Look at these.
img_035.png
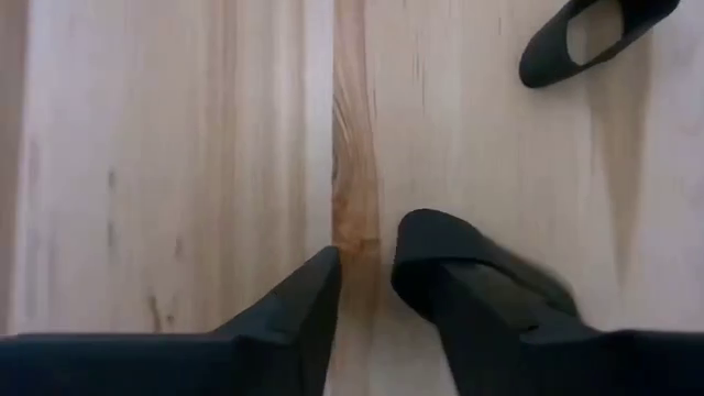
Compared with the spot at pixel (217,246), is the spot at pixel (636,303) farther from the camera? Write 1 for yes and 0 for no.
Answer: 1
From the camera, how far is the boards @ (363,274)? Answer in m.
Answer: 0.112
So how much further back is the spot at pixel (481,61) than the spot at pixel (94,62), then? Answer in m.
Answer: 0.020
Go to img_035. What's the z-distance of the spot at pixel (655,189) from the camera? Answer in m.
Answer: 0.131
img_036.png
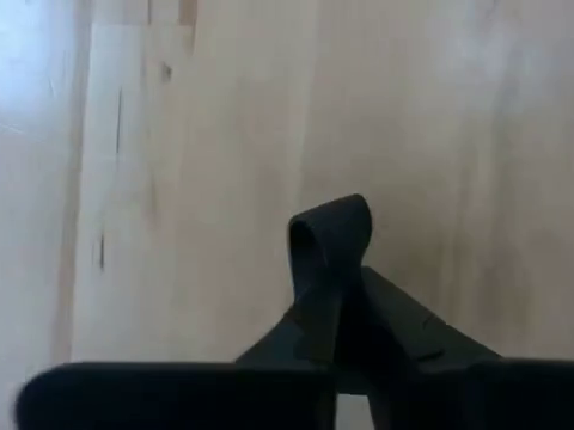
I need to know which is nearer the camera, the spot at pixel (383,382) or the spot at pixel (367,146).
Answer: spot at pixel (383,382)
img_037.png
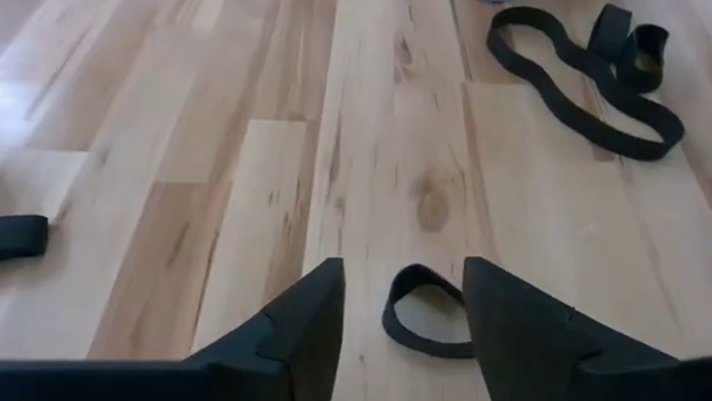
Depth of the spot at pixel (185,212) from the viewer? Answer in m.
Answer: 0.222
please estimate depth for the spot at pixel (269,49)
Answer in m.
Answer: 0.295
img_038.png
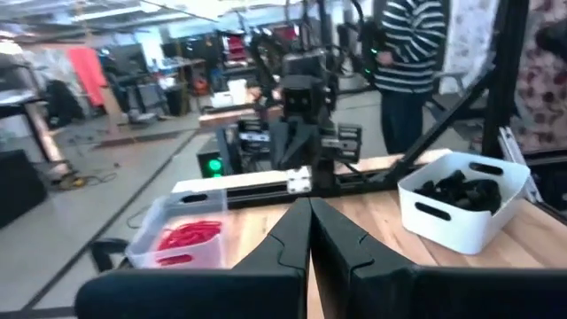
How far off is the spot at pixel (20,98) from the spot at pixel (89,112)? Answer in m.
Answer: 1.126
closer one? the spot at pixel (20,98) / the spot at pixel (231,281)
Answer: spot at pixel (231,281)
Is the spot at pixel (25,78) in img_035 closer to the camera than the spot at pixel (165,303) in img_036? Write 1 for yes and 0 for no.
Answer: 1
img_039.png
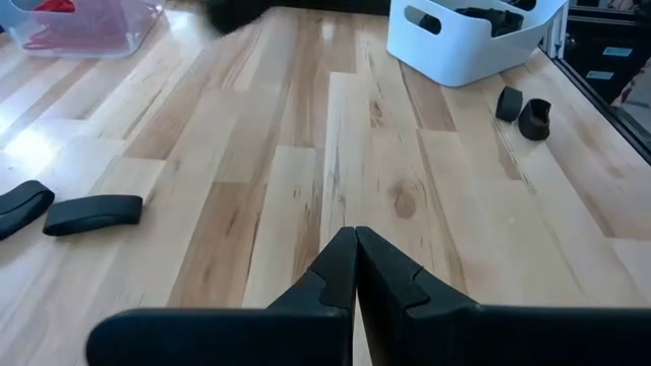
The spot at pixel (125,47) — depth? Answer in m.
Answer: 0.381
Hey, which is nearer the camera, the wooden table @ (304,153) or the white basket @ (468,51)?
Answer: wooden table
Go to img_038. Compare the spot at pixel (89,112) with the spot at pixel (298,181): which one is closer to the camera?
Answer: spot at pixel (298,181)
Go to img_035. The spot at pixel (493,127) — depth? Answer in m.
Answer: 0.122
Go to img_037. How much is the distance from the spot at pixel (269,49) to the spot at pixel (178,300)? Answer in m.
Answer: 0.182
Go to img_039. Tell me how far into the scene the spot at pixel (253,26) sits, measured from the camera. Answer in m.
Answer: 0.471
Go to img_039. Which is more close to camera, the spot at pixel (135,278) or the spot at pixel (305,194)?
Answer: spot at pixel (135,278)
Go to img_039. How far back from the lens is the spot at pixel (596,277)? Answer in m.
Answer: 0.226
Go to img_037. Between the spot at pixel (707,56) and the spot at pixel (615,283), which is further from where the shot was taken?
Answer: spot at pixel (707,56)
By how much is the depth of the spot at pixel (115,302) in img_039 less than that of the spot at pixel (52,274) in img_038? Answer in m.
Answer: 1.687
